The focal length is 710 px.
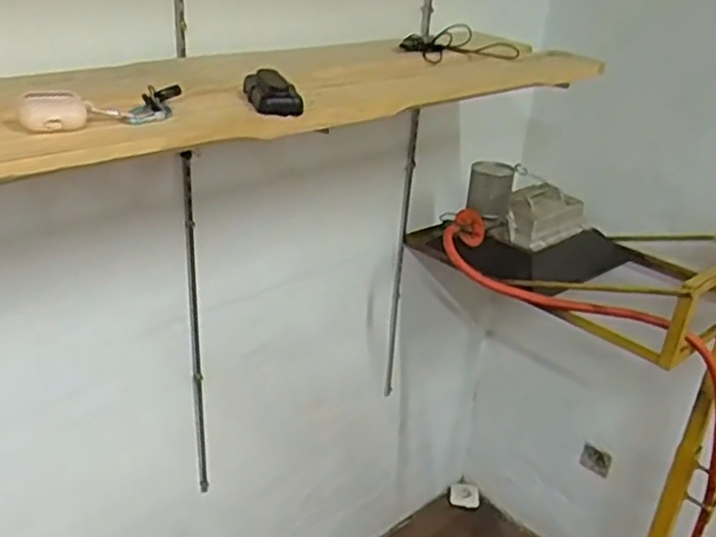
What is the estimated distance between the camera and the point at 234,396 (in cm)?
152.8

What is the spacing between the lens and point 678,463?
1.415 meters

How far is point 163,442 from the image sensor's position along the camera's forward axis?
4.310ft

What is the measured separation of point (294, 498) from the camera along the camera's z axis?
68.03 inches

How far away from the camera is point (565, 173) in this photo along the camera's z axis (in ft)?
5.453

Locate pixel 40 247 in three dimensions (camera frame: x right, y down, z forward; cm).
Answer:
(-44.9, -3.0, 101.1)

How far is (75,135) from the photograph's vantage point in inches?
25.53

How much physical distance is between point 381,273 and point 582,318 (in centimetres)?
45.7

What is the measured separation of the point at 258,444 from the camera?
5.227ft

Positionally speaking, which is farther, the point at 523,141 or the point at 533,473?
the point at 533,473

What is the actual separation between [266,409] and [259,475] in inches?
6.78

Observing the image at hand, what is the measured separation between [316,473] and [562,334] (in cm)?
67.7

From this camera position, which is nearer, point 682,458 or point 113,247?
point 113,247

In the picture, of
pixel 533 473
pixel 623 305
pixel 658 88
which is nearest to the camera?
pixel 623 305

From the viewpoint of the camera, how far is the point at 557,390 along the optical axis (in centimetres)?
180.0

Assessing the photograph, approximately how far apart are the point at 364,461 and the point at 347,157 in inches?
31.86

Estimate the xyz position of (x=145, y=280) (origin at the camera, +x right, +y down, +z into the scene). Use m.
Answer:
(-0.335, 0.019, 1.127)

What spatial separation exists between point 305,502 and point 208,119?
4.141 ft

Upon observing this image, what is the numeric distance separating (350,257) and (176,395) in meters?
0.450

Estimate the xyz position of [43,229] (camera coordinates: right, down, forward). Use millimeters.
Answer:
(-439, -54, 996)

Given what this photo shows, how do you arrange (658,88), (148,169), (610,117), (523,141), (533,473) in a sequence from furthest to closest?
(533,473) > (523,141) > (610,117) > (658,88) > (148,169)

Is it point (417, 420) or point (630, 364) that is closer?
point (630, 364)

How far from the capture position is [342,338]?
1569mm
